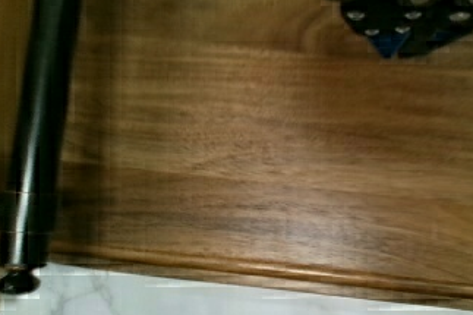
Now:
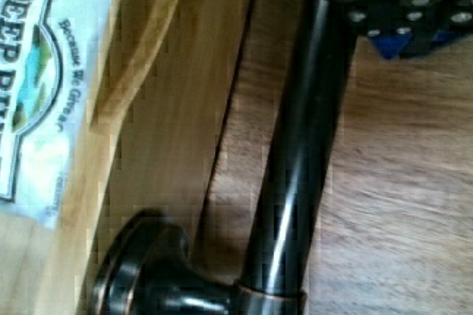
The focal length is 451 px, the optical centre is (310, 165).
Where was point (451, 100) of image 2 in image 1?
[162, 56]
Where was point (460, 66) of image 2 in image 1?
[166, 31]
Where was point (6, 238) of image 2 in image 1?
out of view
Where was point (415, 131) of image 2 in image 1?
[137, 82]
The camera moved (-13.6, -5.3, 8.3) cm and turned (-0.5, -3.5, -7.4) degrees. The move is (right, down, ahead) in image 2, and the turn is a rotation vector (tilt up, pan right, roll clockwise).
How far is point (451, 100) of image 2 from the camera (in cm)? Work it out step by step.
Same point in image 1: (162, 56)
Lens distortion: small
With the camera's turn undone = (162, 56) rotated by (0.5, 3.5, 7.4) degrees = (207, 38)
Parallax in x = 207 − 451 = -244 px
Pixels from centre = 207 − 310 = -103 px
Depth = (focal length × move right − pixels from centre × move ahead) / parallax = (451 × (-13.6) − (-103) × 8.3) / (-244) = (-6133.6 − (-854.9)) / (-244) = -5278.7 / (-244) = 21.6 cm
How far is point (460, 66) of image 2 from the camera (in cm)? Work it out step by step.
Same point in image 1: (166, 31)
Lens distortion: small
With the camera's turn undone = (166, 31) rotated by (0.5, 3.5, 7.4) degrees = (214, 13)
Parallax in x = 214 − 460 = -246 px
Pixels from centre = 214 − 310 = -96 px
Depth = (focal length × move right − pixels from centre × move ahead) / parallax = (451 × (-13.6) − (-96) × 8.3) / (-246) = (-6133.6 − (-796.8)) / (-246) = -5336.8 / (-246) = 21.7 cm
